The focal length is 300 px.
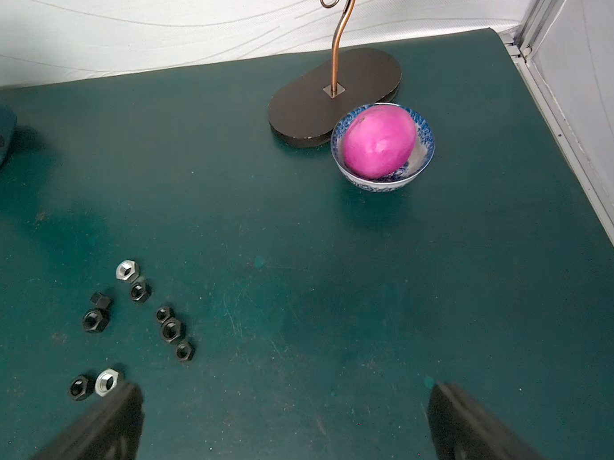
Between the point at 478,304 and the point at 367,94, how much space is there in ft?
1.017

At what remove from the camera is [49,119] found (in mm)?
513

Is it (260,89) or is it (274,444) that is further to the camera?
(260,89)

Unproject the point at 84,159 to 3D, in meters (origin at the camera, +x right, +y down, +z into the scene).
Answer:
(-0.368, -0.109, 0.461)

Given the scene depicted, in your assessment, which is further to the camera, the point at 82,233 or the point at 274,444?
the point at 82,233

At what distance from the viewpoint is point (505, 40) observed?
55.0cm

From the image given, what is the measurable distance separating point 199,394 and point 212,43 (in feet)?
1.758

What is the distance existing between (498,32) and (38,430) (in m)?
0.842

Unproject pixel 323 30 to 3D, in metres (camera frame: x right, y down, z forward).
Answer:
(0.025, -0.325, 0.531)

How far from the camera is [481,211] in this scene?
38.4cm

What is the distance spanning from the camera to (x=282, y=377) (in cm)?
30.3

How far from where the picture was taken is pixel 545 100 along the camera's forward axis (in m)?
0.504

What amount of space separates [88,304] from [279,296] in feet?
0.782

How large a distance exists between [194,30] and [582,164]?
0.628m

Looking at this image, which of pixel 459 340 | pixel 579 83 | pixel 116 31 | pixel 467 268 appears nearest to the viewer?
pixel 459 340

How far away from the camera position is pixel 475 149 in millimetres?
428

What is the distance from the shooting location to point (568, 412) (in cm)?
28.6

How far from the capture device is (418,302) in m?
0.335

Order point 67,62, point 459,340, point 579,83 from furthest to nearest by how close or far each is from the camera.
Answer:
1. point 67,62
2. point 579,83
3. point 459,340

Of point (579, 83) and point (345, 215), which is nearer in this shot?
point (345, 215)

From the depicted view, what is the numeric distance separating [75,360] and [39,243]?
0.182 m

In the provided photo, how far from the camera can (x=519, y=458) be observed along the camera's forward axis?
69 mm

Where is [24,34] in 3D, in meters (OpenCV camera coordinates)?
(-0.519, -0.334, 0.501)
